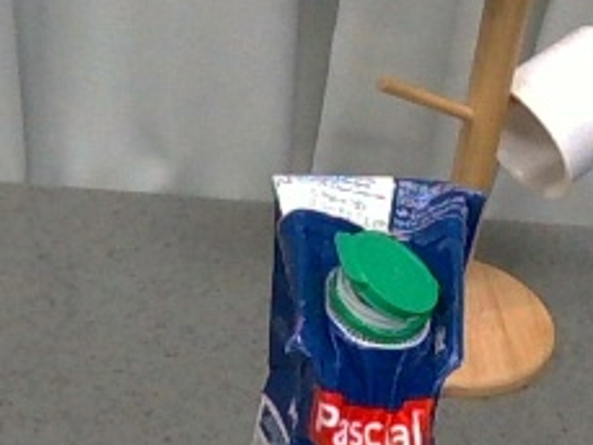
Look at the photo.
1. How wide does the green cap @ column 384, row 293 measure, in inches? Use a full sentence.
Edge to edge, the green cap @ column 384, row 293 spans 1.2 inches.
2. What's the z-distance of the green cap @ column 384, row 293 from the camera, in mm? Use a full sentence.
Measured from the camera, the green cap @ column 384, row 293 is 286 millimeters away.
